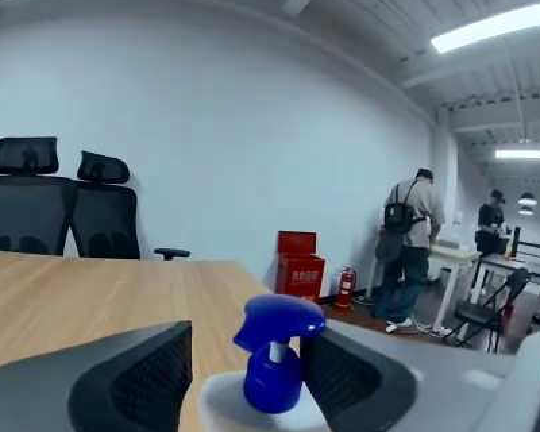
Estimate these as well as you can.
<question>how far is the surface at <411, 261> from the surface at <304, 70> in real life</question>
<answer>Estimated: 177 centimeters.</answer>
<question>Next, the distance between the surface at <207, 191> and the surface at <259, 143>.</question>
<answer>Roughly 49 centimeters in a straight line.</answer>
<question>Compared with the surface at <180, 238>, is the surface at <407, 269> closer to the camera? True or false?</question>
<answer>False</answer>
<question>which is nearer, the surface at <207, 191> or the surface at <411, 261></question>
<answer>It looks like the surface at <207, 191> is nearer.</answer>
